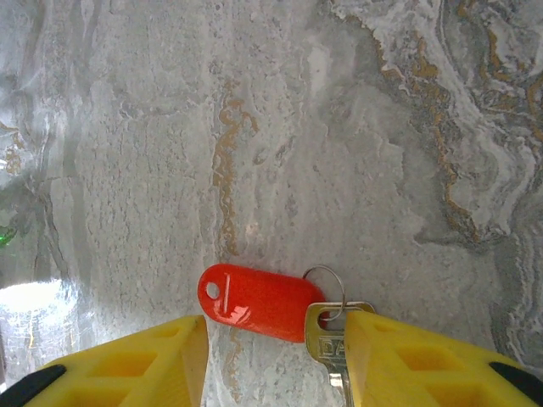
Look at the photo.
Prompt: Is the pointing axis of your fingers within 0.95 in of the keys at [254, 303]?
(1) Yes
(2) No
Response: (1) Yes

